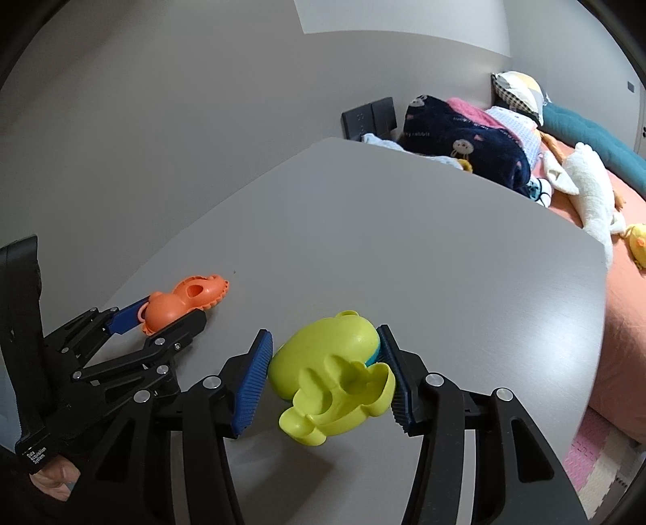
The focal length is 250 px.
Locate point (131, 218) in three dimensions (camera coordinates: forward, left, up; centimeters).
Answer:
(25.9, 26.4, 7.4)

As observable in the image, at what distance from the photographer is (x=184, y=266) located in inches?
10.75

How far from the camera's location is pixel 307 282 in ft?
0.72

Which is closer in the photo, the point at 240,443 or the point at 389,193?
the point at 240,443

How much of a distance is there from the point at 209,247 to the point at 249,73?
0.26 m

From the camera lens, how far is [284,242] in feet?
0.85

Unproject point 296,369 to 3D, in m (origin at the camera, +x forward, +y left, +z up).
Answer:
(0.092, 0.011, -0.038)

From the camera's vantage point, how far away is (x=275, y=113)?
33.3 cm

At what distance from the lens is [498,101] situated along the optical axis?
40.22 inches

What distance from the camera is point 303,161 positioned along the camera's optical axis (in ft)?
1.24

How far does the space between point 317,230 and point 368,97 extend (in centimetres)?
39.0

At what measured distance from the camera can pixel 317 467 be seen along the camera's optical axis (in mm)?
121

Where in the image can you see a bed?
(618, 259)

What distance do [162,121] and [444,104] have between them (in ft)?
1.78

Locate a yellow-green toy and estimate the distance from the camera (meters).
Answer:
(331,370), 0.091 meters

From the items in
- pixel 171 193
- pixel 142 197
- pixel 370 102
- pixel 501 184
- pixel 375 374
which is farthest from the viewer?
pixel 370 102

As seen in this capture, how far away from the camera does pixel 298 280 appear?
0.725 feet

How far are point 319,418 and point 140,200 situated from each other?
0.34 metres

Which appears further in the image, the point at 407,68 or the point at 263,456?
the point at 407,68
